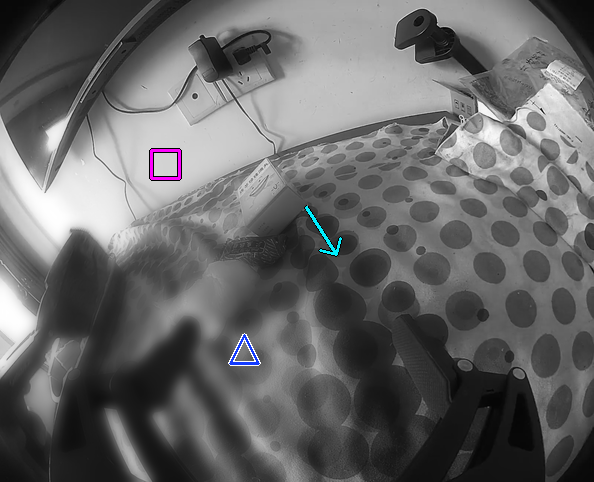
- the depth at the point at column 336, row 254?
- 163 mm
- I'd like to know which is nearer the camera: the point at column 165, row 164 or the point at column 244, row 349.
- The point at column 244, row 349
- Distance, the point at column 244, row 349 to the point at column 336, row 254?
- 93 mm
